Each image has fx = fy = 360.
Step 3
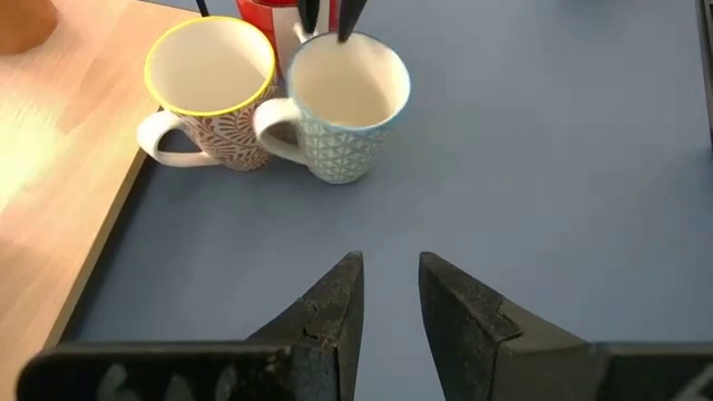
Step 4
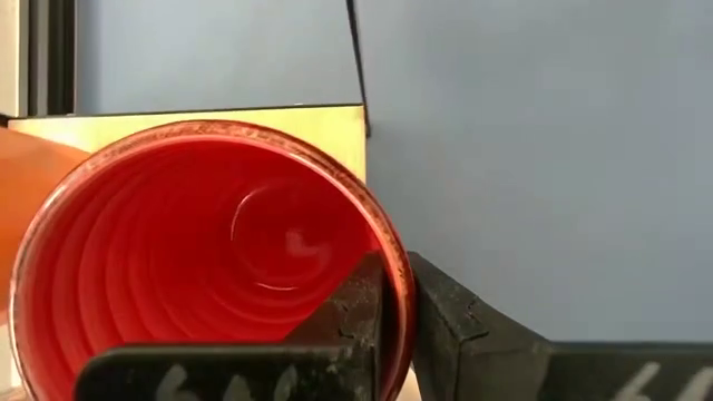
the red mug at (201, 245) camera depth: 13.2 centimetres
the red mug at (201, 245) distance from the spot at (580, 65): 23.3 centimetres
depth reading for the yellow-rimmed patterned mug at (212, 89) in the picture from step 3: 27.6 centimetres
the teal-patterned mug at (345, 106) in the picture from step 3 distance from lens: 28.2 centimetres
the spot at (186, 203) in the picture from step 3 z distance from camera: 31.9 centimetres
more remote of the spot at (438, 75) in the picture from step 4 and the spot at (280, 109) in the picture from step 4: the spot at (438, 75) in the picture from step 4
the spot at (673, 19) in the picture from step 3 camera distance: 44.4 centimetres
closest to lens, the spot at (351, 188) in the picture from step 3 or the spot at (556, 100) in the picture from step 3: the spot at (351, 188) in the picture from step 3
